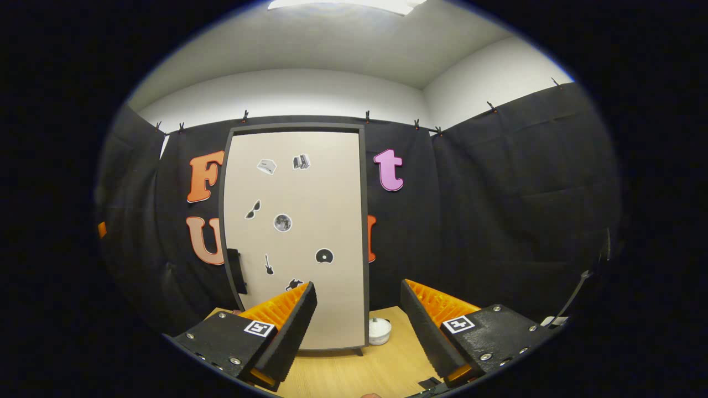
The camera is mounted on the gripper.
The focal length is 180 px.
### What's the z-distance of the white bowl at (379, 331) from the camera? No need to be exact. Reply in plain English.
Somewhere near 0.60 meters.

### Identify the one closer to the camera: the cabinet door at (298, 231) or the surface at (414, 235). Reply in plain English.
The cabinet door at (298, 231), I think.

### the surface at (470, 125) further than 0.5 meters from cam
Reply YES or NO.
YES

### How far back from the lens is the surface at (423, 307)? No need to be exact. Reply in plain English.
I'd say 0.10 meters.

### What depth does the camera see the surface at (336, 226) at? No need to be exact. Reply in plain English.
Estimated at 0.46 meters.

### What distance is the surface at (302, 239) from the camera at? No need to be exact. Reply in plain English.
Depth: 0.43 meters.

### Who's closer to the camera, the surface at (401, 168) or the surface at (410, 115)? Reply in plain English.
The surface at (401, 168) is the nearer one.

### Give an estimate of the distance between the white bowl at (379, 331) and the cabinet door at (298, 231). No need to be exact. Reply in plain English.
Best guess: 0.66 meters.

